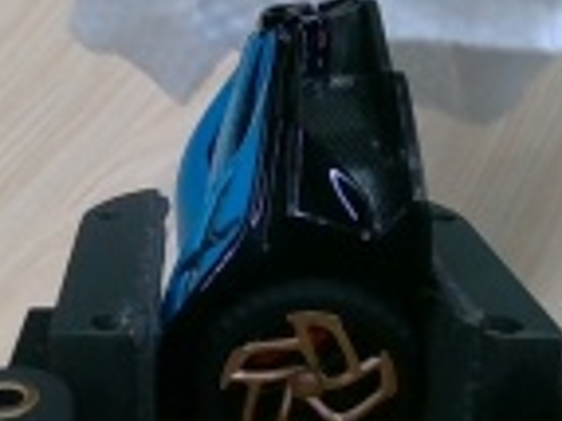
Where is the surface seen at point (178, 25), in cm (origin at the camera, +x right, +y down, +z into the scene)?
(-1.9, -3.3, 15.3)

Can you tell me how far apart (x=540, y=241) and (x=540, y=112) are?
5.2 cm

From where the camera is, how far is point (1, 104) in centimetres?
30.6

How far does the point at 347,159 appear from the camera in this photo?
8.7 cm

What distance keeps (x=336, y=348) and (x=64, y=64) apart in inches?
10.19

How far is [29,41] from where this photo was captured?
33.0 cm

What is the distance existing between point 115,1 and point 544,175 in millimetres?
150

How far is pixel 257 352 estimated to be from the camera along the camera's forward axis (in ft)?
0.269

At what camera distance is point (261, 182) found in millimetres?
86

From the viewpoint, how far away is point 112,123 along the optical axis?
29.2 cm

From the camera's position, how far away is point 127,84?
305mm

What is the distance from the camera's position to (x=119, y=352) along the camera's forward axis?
71 mm

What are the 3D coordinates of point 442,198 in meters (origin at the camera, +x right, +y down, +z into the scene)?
(0.046, -0.003, 0.254)

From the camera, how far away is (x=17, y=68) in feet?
1.048

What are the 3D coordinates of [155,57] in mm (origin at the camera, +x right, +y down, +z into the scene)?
(-24, -29, 159)

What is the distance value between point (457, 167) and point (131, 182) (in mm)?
101
